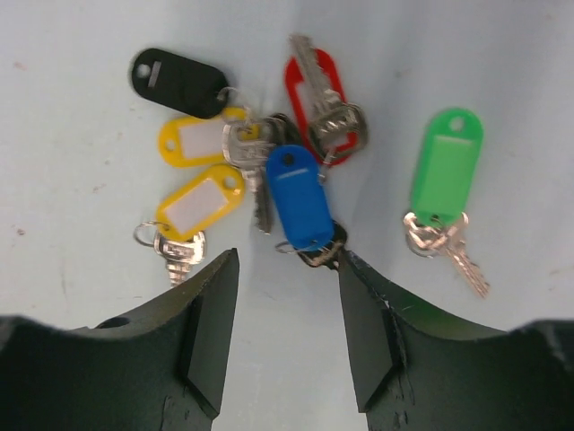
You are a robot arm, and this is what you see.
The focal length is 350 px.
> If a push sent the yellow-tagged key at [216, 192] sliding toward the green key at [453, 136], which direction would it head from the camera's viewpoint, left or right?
right
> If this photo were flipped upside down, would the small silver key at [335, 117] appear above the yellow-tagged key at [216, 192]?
no
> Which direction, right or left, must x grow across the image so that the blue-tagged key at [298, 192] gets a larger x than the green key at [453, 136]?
left
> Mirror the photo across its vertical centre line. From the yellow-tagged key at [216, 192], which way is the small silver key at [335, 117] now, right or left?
left
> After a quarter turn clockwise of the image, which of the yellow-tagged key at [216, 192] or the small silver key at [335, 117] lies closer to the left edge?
the yellow-tagged key
